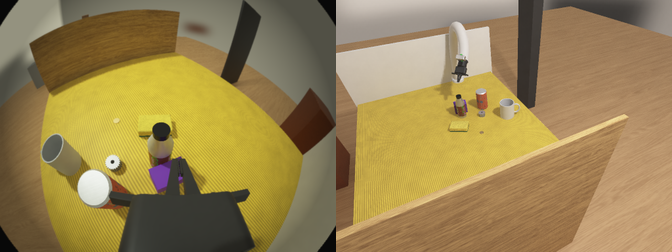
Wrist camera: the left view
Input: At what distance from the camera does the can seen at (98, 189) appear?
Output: 5.7 inches.
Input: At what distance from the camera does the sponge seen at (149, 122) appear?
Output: 14.0 inches.
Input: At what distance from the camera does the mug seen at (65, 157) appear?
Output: 8.4 inches.
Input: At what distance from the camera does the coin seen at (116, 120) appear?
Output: 15.1 inches.
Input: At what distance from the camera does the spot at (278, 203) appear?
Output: 8.7 inches.
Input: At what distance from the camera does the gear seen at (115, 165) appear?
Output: 10.6 inches.
